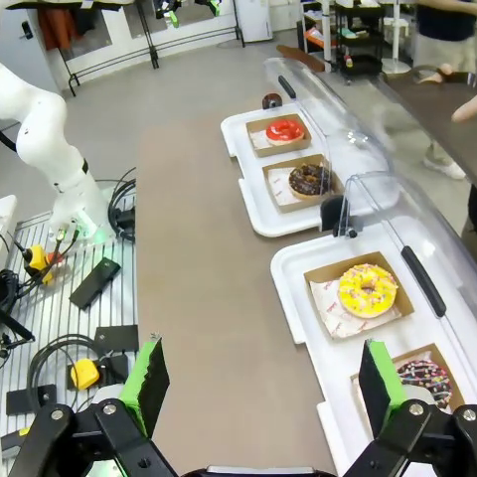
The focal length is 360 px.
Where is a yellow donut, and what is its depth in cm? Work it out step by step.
Pixel: (367, 292)
Endpoints: (339, 285), (395, 297)
Size in pixels = sqrt((395 - 339)**2 + (297 - 285)**2) = 57 px
Actual size ~ 9.2 cm
Depth = focal length * actual size / size in pixels = 360 * 9.2 / 57 = 58.1 cm
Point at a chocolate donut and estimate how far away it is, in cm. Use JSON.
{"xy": [421, 373], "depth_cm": 43.8}
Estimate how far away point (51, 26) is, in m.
3.029
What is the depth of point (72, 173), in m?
0.837
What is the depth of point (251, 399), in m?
0.499
